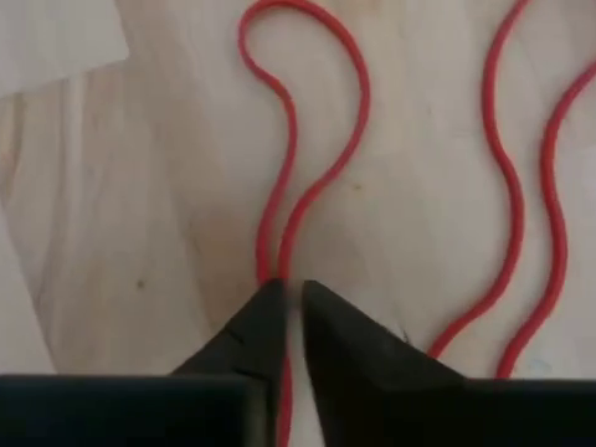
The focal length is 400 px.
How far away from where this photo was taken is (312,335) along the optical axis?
9.4cm

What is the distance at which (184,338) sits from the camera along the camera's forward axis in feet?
0.359

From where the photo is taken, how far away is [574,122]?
0.393 ft

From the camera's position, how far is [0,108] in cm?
10.3

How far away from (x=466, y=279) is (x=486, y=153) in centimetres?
3.6

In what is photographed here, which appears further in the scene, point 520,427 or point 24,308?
point 24,308

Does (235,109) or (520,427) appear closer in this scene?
(520,427)

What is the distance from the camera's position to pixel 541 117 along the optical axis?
11.9 centimetres

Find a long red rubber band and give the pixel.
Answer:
[294, 148]

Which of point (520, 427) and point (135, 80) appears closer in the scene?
point (520, 427)

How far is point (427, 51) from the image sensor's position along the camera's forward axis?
11.5cm

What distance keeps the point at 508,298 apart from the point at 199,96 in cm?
10.4

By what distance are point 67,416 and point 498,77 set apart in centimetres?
12.7

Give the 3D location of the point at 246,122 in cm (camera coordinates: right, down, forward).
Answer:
(-1.4, -2.8, 11.0)

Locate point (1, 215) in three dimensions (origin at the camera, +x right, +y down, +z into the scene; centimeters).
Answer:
(-8.2, -0.2, 10.3)

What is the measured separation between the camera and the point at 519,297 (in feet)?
0.391

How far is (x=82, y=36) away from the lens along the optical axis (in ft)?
0.343

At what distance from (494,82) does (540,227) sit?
43 millimetres
